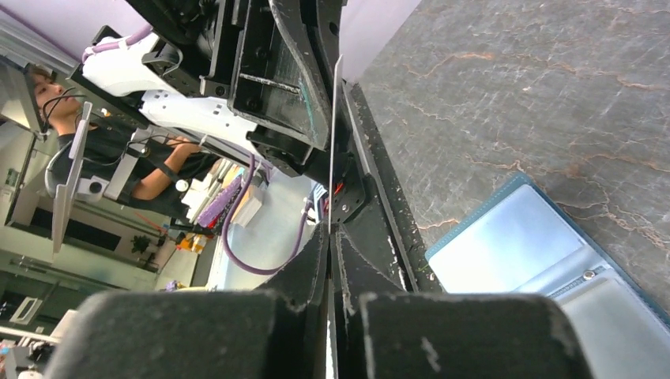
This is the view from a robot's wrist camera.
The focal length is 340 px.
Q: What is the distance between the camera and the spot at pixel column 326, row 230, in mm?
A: 133 millimetres
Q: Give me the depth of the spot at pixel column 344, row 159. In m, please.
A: 0.502 metres
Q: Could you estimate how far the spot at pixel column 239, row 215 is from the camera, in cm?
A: 80.4 centimetres
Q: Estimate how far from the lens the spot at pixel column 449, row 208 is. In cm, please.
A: 32.8 centimetres
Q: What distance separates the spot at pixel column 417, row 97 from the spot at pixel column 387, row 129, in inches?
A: 2.4 inches
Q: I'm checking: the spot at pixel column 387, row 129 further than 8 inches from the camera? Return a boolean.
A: True
